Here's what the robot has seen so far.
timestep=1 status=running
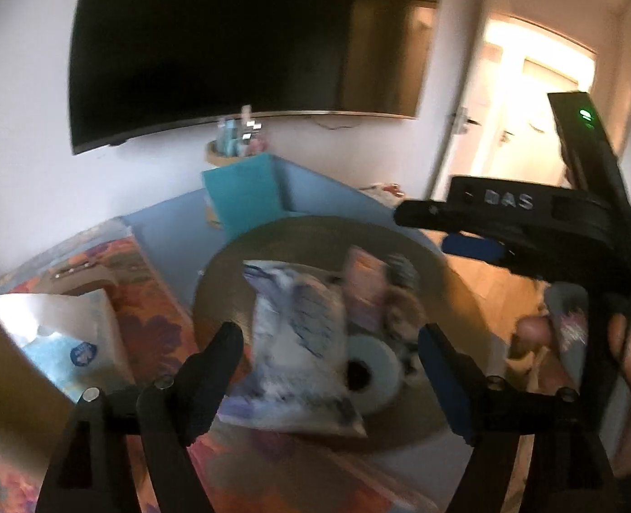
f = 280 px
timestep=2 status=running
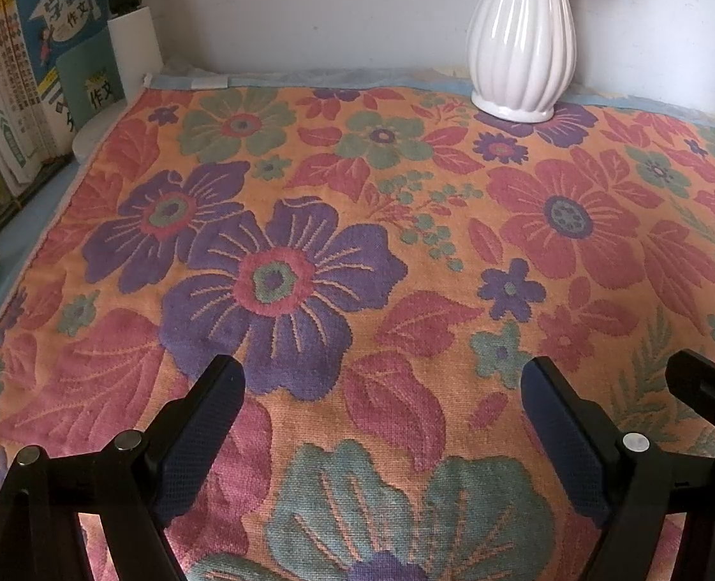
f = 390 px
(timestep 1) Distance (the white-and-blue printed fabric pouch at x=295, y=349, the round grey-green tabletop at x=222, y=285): 113 millimetres
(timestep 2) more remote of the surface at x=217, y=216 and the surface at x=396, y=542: the surface at x=217, y=216
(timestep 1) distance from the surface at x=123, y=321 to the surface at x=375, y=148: 981 millimetres
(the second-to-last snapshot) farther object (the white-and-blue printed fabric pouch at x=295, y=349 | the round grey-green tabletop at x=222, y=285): the round grey-green tabletop
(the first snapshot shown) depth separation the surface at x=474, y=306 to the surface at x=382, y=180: 923 millimetres
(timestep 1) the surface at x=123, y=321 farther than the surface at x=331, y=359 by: 76 millimetres
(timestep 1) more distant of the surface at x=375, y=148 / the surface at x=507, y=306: the surface at x=507, y=306
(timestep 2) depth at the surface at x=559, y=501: 109 millimetres
